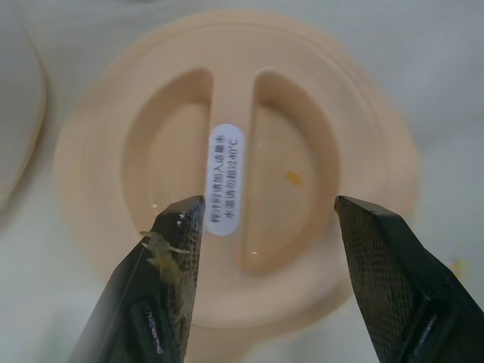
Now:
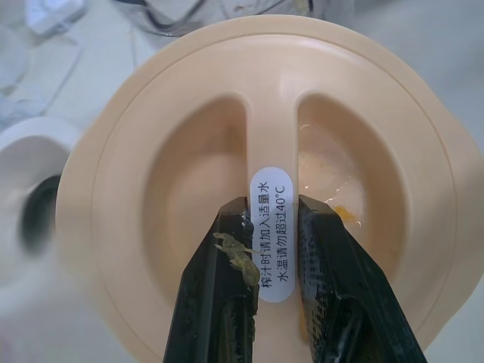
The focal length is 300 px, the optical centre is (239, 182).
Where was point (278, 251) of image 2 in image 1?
moved
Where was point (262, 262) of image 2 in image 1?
moved
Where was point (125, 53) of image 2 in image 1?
out of view
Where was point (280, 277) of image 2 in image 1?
moved
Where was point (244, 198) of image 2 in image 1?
moved
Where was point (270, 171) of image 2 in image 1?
moved
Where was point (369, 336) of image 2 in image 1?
on the gripper
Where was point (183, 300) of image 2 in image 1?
on the gripper
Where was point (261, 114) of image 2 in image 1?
moved
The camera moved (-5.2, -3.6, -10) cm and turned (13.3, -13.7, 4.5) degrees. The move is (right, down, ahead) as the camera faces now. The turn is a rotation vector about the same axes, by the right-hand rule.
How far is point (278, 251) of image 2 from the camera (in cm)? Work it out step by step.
In image 1: it moved, so can't triangulate
Estimated depth ≈ 9.1 cm
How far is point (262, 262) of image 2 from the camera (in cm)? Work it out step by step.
In image 1: it moved, so can't triangulate
Estimated depth ≈ 9.0 cm
